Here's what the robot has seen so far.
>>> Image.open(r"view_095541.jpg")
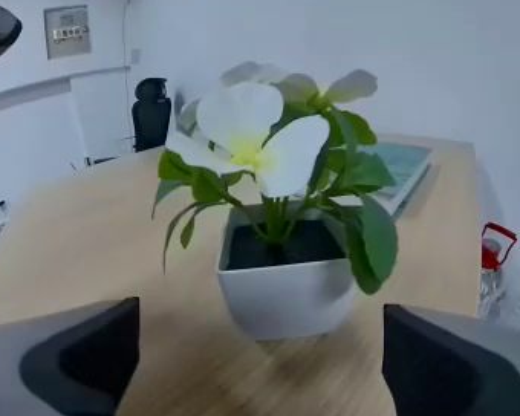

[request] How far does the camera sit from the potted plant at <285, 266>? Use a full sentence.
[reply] The potted plant at <285, 266> has a depth from the camera of 106 millimetres.
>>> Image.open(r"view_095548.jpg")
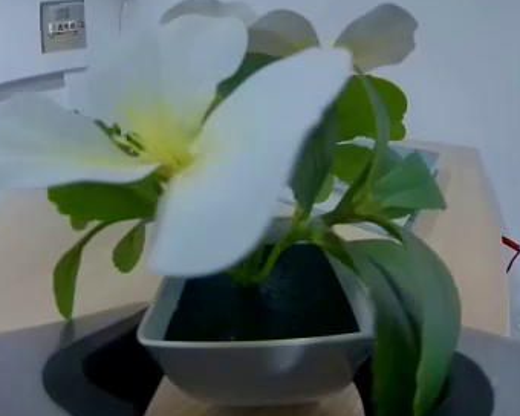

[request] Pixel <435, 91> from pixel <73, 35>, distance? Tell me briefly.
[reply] Straight-line distance, pixel <435, 91> to pixel <73, 35>: 2792 millimetres.
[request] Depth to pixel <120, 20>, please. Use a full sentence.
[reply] The estimated depth of pixel <120, 20> from the camera is 1695 millimetres.
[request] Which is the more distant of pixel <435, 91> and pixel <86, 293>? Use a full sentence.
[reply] Out of pixel <435, 91> and pixel <86, 293>, the one further from the camera is pixel <435, 91>.
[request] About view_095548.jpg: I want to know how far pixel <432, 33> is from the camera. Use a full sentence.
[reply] From the look of it, pixel <432, 33> is 458 millimetres from the camera.
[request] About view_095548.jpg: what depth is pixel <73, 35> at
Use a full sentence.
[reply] The distance between the lens and pixel <73, 35> is 1502 millimetres.
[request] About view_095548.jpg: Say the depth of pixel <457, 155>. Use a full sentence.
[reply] Looking through the camera, pixel <457, 155> is about 447 millimetres away.
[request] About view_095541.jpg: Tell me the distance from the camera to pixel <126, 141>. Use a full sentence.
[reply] From the lens, pixel <126, 141> is about 2239 millimetres away.
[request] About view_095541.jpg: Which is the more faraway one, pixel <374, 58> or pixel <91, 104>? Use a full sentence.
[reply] From the camera's viewpoint, the farther of pixel <374, 58> and pixel <91, 104> is pixel <91, 104>.
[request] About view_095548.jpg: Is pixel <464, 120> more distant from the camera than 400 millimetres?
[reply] yes
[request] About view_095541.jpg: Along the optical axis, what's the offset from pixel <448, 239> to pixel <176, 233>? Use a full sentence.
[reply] Compared with pixel <448, 239>, pixel <176, 233> is farther from the lens by 69 millimetres.
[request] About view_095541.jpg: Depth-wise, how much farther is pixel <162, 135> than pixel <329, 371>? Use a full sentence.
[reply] The depth of pixel <162, 135> exceeds that of pixel <329, 371> by 1581 millimetres.
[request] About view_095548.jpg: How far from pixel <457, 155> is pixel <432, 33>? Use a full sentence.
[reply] From pixel <432, 33> to pixel <457, 155> it is 362 millimetres.
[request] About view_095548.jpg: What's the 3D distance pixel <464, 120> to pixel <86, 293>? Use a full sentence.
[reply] The real-world distance between pixel <464, 120> and pixel <86, 293> is approximately 847 millimetres.
